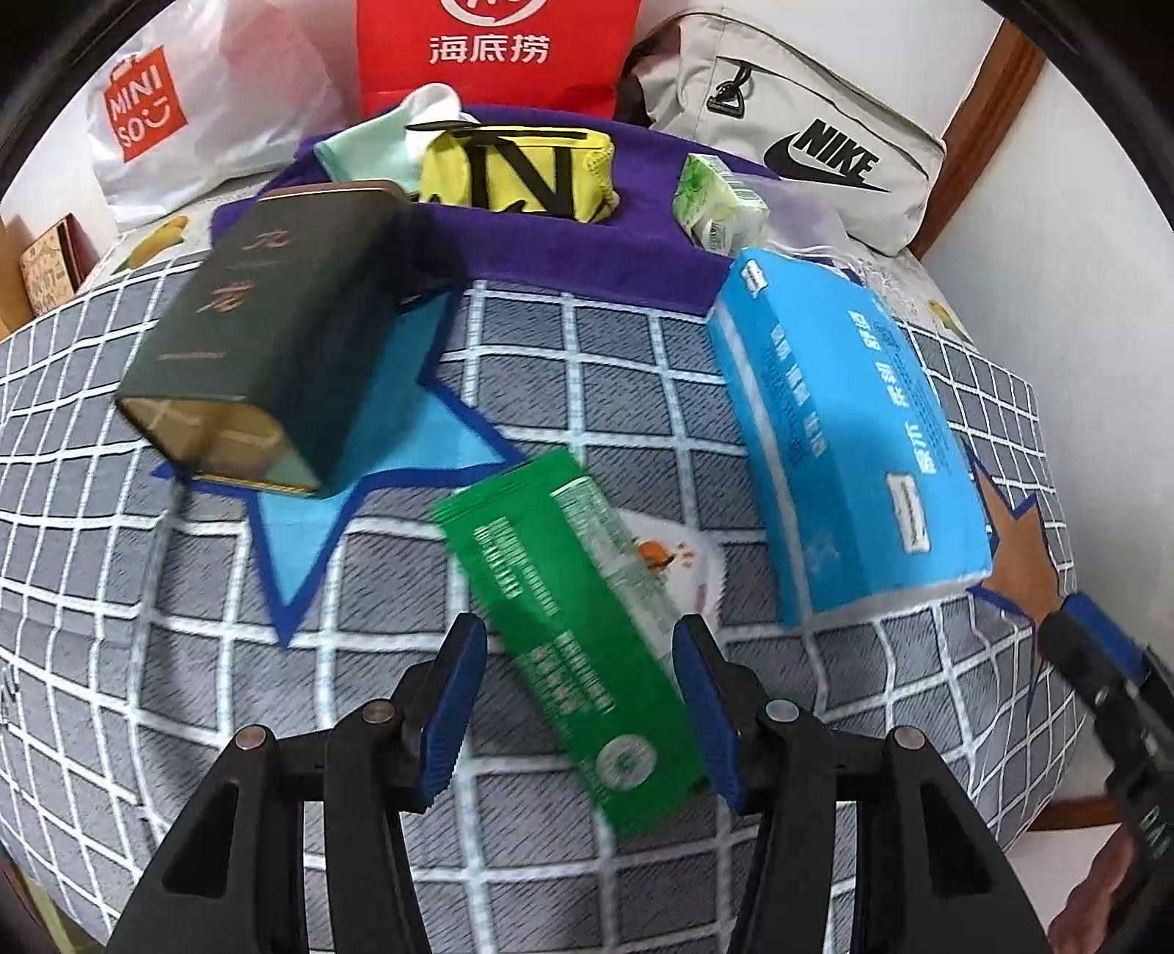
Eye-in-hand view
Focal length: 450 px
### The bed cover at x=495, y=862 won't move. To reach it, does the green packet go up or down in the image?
down

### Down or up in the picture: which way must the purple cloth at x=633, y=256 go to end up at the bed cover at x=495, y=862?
down

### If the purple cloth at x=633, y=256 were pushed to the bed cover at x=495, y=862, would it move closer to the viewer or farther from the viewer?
closer

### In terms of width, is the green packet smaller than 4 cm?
no

